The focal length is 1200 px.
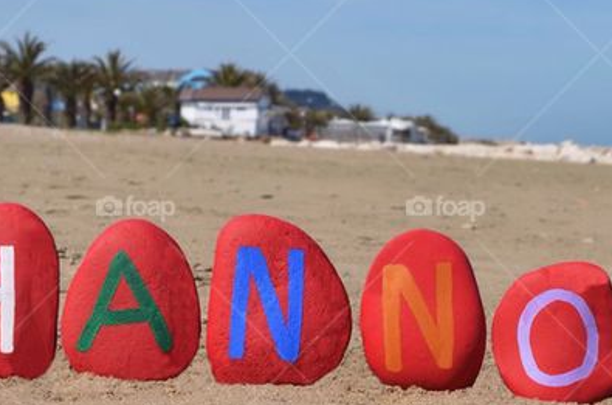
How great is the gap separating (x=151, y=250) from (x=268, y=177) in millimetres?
9027

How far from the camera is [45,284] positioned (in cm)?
537

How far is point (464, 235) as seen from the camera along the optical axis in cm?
1065

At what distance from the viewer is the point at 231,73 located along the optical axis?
56.0 meters

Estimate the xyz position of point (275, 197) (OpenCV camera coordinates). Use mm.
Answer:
(-312, -46, 12415)

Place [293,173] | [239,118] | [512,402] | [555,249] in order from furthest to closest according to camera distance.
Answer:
[239,118]
[293,173]
[555,249]
[512,402]

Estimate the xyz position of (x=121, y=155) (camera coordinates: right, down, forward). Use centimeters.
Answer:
(-241, -61, 1606)

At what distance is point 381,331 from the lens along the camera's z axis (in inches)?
207

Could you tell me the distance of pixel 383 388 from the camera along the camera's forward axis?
5.24 m

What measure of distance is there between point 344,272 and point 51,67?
34.3 meters

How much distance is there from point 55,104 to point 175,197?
114 feet

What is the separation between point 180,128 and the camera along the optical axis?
45971 millimetres

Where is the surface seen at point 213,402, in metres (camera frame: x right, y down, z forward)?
(-0.38, 0.81, 4.90)

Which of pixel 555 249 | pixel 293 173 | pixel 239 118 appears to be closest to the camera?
pixel 555 249

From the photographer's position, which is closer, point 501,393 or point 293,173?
point 501,393

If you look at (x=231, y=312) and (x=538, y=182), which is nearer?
(x=231, y=312)

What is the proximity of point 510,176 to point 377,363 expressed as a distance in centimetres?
1280

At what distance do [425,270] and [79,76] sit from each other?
3909 cm

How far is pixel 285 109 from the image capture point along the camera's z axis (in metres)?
56.3

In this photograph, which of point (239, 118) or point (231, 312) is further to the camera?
point (239, 118)

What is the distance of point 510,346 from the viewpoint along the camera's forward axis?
5.23m

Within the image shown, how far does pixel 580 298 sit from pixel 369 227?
563cm

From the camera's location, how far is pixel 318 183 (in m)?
14.3
